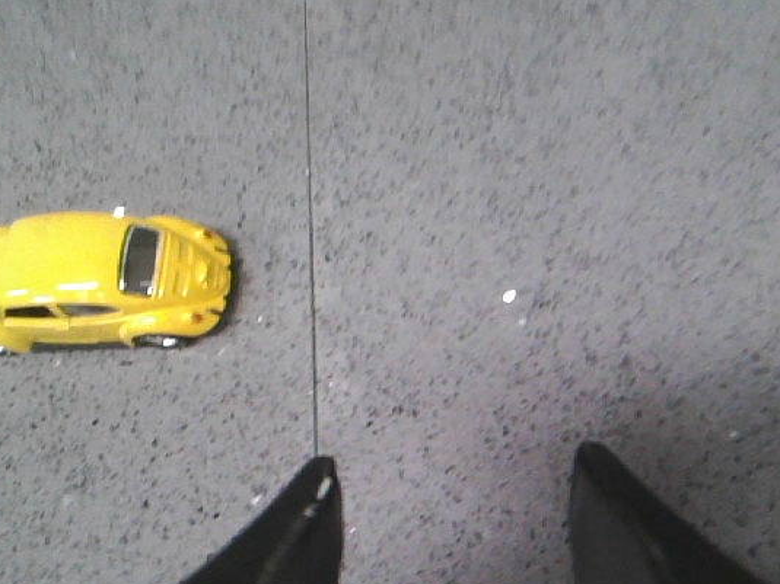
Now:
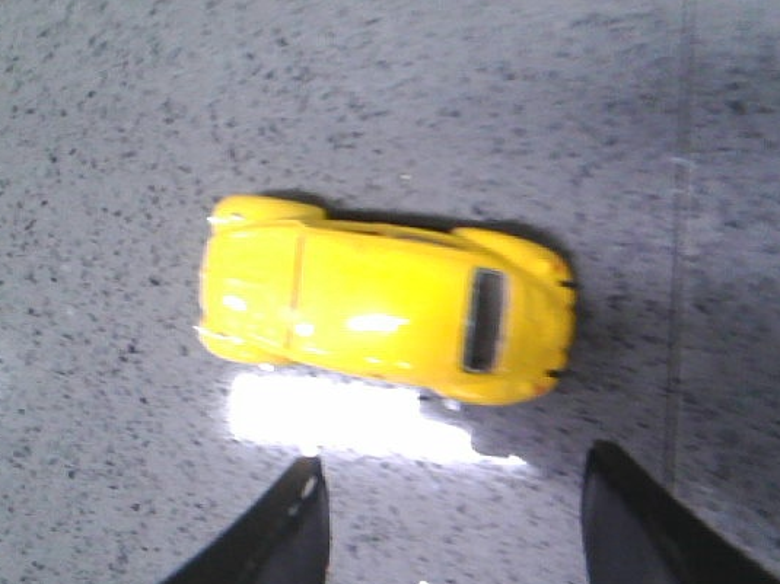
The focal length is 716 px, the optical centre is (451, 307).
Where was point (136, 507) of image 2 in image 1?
out of view
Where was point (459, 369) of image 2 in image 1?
[122, 291]
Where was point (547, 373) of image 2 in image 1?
[210, 311]
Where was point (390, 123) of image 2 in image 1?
[108, 180]
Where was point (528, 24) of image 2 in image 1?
[202, 108]
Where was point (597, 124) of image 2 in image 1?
[249, 158]
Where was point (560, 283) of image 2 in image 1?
[218, 249]
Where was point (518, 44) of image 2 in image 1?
[196, 121]
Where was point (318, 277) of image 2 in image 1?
[21, 250]
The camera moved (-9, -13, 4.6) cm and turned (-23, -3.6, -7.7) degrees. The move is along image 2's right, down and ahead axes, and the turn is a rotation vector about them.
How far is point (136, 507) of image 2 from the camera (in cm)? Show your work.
In image 1: out of view, so can't triangulate
Depth ≈ 23.1 cm
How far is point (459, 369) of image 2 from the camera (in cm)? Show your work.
In image 1: (122, 291)
Lens distortion: small
Corrected for the turn = (122, 291) rotated by (23, 3.6, 7.7) degrees = (169, -57)
Shift in y = -57 − 369 = -426 px
Pixels from centre = -57 − 307 = -364 px
Depth = (focal length × move down − pixels from centre × move ahead) ÷ shift = (716 × (-13) − (-364) × 4.6) ÷ (-426) = (-9308 − (-1674.4)) ÷ (-426) = -7633.6 ÷ (-426) = 17.9 cm
